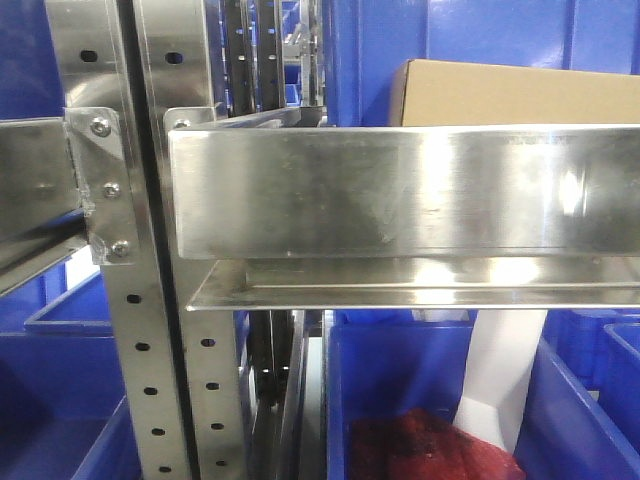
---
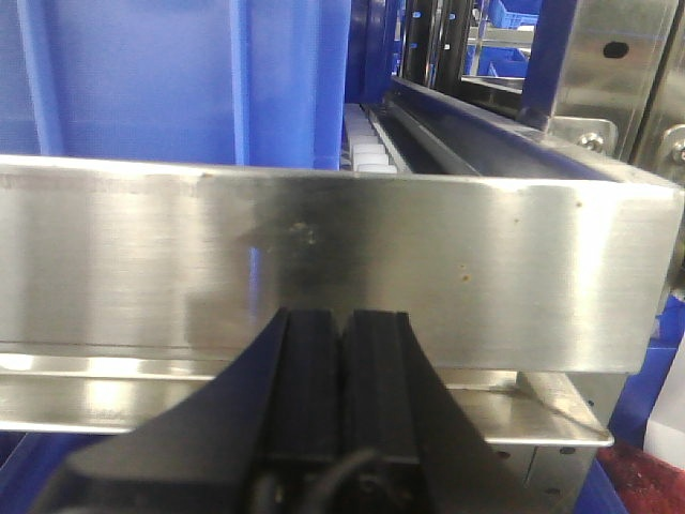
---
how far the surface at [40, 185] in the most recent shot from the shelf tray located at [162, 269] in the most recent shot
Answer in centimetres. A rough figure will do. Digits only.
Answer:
5
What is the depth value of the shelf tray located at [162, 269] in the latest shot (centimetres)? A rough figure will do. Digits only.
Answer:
18
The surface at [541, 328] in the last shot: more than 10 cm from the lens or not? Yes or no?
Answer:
Yes
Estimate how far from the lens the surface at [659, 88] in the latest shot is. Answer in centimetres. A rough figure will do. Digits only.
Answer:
28
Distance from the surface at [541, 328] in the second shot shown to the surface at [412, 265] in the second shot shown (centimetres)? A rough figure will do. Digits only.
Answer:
5
